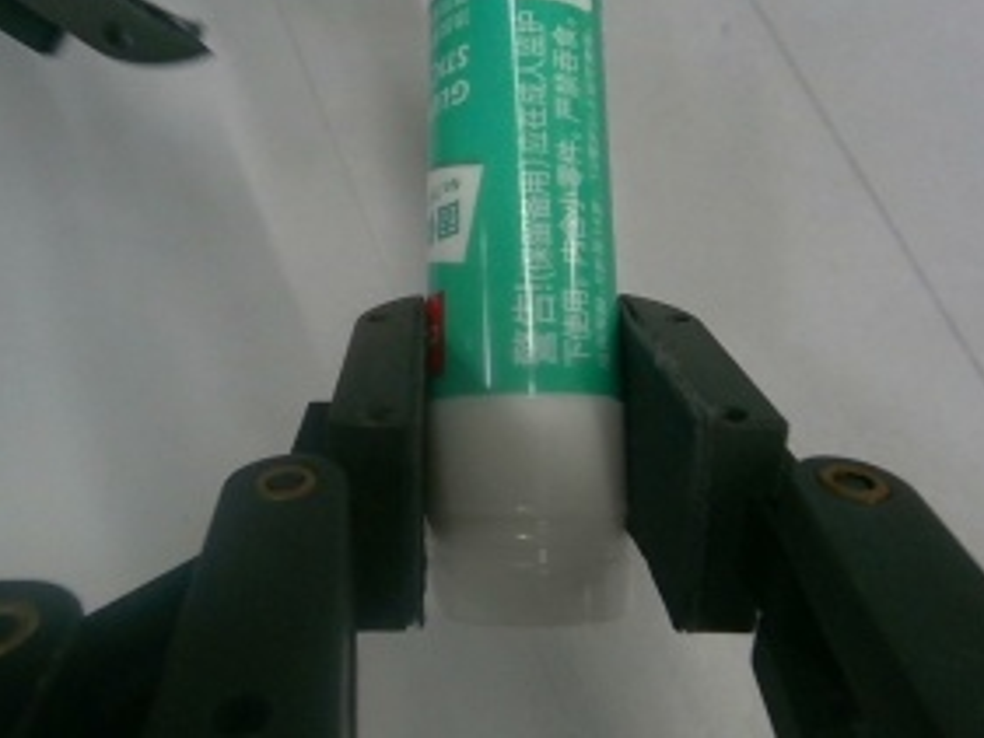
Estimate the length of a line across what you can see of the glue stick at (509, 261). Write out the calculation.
Physical span: about 2.0 cm
Endpoints: (428, 263), (610, 260)
Apparent span = sqrt((610 - 428)^2 + (263 - 260)^2) = 182 px
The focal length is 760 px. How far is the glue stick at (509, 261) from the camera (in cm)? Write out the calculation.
Distance = focal length * physical span / apparent span = 760 * 2.0 / 182 = 8.4 cm
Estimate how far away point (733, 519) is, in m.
0.071
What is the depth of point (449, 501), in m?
0.082
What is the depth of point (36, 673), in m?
0.052
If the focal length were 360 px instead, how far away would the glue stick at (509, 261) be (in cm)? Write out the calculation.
Distance = focal length * physical span / apparent span = 360 * 2.0 / 182 = 4.0 cm
